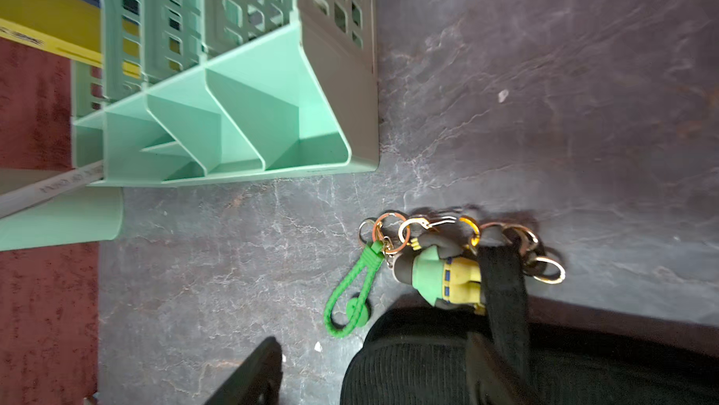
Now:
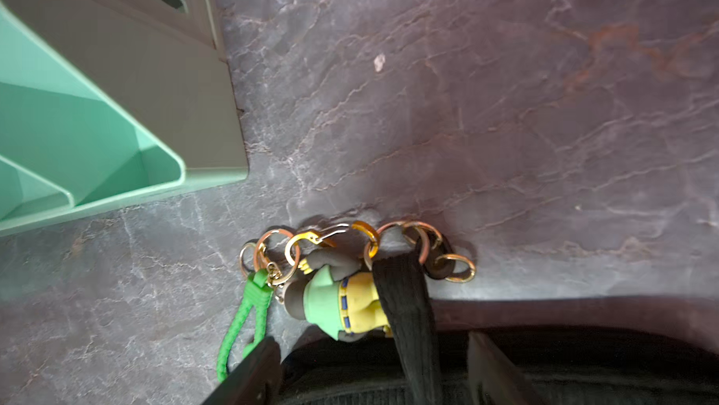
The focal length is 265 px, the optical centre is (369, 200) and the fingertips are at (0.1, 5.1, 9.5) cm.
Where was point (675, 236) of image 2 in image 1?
out of view
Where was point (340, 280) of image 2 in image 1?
[445, 258]
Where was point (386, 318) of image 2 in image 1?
[480, 295]
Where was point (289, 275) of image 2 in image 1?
[399, 249]
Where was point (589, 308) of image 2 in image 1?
[677, 331]
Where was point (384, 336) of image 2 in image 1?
[474, 312]
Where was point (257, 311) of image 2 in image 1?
[367, 272]
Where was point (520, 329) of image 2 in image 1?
[602, 335]
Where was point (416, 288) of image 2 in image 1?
[516, 273]
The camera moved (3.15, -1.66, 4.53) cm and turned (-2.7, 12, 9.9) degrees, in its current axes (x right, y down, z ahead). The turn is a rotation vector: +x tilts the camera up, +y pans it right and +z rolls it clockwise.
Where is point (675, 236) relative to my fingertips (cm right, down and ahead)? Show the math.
Match in image 1: out of view, so can't triangulate
Depth by eye ≈ 11.0 cm
Right of the camera = (x − centre x) × depth ÷ focal length = (675 − 369) × 11.0 ÷ 265 = 12.7 cm
Down from the camera = (y − centre y) × depth ÷ focal length = (236 − 200) × 11.0 ÷ 265 = 1.5 cm
Offset = (right, down, depth) − fingertips = (12.7, 1.5, 11.0) − (0.1, 5.1, 9.5) = (12.6, -3.6, 1.5) cm
Would the fingertips close on that exact spot? no
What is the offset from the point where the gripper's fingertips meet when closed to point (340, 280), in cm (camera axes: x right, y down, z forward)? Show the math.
Match in image 1: (445, 258)
Lens distortion: small
Without the rotation = (445, 258) rotated by (2.7, -12, -9.9) degrees = (395, 234)
Parallax in x = 395 − 340 = 55 px
Pixels from centre = 395 − 369 = 26 px
Depth = (focal length × move right − pixels from centre × move ahead) ÷ parallax = (265 × 3.15 − 26 × 4.53) ÷ 55 = (834.75 − 117.78) ÷ 55 = 716.97 ÷ 55 = 13.0 cm
Right of the camera ≈ -1.5 cm
Down from the camera ≈ 3.6 cm
Offset = (right, down, depth) − fingertips = (-1.5, 3.6, 13.0) − (0.1, 5.1, 9.5) = (-1.6, -1.5, 3.5) cm
Would the fingertips close on that exact spot? no
